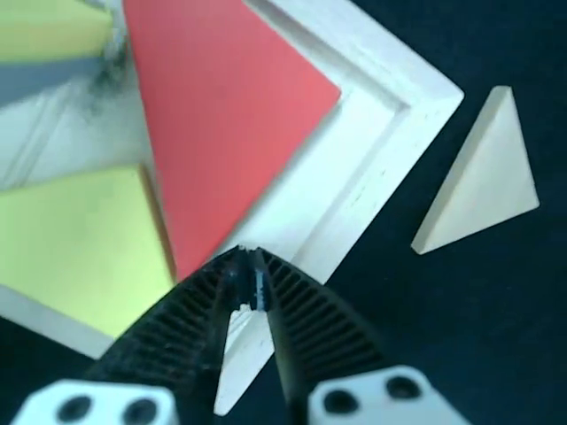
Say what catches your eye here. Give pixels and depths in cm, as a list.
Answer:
- cream triangle (482, 177): 11.1 cm
- yellow triangle (80, 239): 11.7 cm
- tray wall (390, 97): 10.9 cm
- red triangle (221, 114): 10.9 cm

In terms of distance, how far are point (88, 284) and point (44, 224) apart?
2.2 cm

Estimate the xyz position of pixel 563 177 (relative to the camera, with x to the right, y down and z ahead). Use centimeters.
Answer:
(8.4, -0.9, 11.9)

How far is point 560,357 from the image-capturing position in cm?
14.0

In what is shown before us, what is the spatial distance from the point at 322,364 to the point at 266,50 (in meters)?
0.077

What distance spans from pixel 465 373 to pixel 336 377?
84 mm

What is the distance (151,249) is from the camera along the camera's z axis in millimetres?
118

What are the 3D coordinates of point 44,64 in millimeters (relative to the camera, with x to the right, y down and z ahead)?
(-46, -28, 80)

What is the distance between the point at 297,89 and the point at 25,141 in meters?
0.076

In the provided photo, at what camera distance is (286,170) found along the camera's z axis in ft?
0.377

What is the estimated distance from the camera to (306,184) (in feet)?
0.382

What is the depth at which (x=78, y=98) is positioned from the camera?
0.108 metres

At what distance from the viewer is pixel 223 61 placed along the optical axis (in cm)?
10.4

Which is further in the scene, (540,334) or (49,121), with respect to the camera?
(540,334)

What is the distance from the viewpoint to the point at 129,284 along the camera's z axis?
0.399 ft

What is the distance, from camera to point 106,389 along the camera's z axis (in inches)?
2.92

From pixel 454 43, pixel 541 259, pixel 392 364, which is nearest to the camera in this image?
pixel 392 364

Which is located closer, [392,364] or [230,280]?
[392,364]
